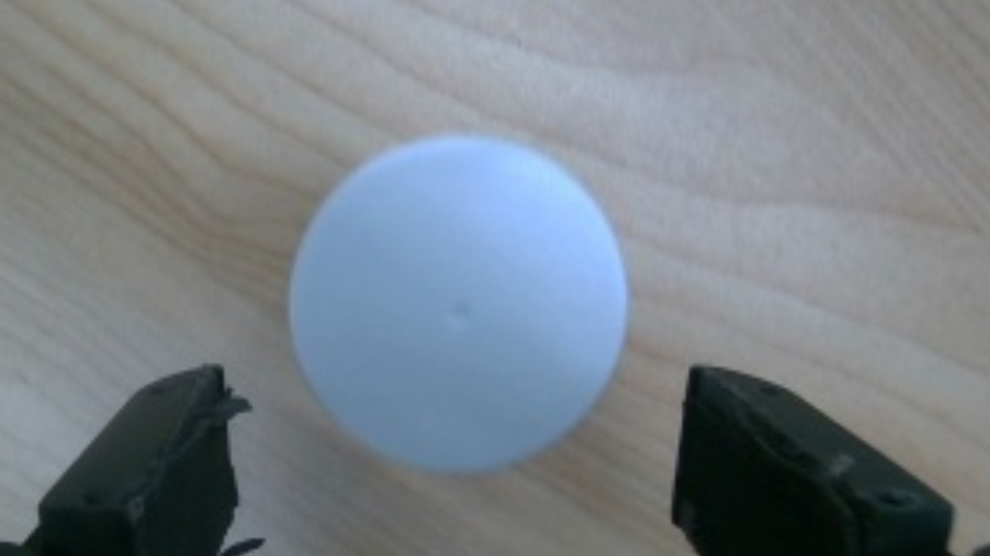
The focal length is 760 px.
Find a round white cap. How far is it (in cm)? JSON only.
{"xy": [460, 281], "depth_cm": 8.8}
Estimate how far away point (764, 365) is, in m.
0.145
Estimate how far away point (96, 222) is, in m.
0.137
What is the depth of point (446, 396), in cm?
9.1
